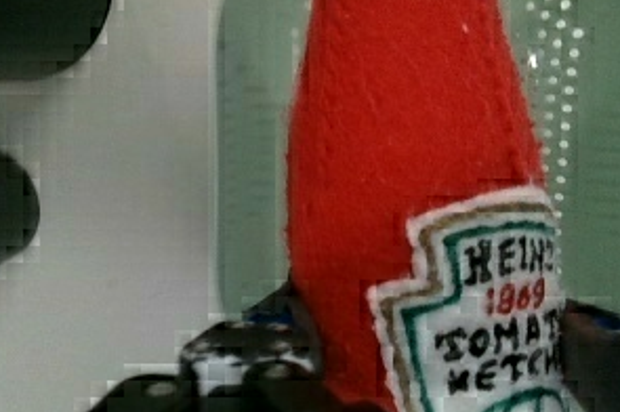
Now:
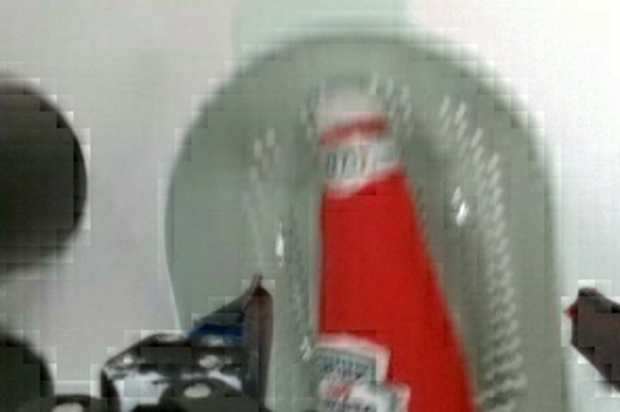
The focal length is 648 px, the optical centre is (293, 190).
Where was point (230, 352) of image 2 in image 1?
on the gripper
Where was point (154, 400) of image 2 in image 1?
on the gripper
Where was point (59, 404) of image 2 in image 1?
on the gripper
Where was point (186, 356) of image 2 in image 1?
on the gripper
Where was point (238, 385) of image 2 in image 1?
on the gripper
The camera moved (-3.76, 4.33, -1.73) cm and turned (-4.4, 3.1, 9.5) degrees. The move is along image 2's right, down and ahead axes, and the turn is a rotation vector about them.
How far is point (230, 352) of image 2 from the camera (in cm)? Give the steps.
In image 1: it moves with the camera, so can't triangulate
Estimated depth ≈ 11.8 cm
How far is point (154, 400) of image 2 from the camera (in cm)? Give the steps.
In image 1: it moves with the camera, so can't triangulate
Estimated depth ≈ 10.5 cm
